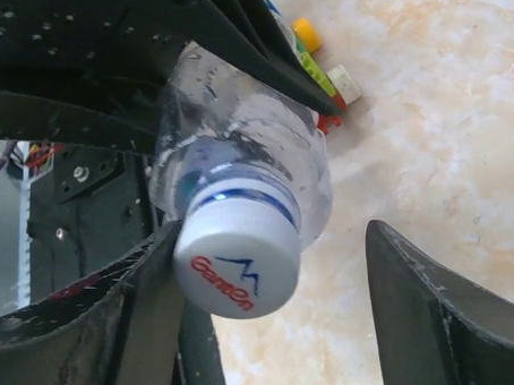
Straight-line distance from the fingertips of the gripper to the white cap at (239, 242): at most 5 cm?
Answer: Yes.
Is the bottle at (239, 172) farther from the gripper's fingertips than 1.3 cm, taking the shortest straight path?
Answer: Yes.
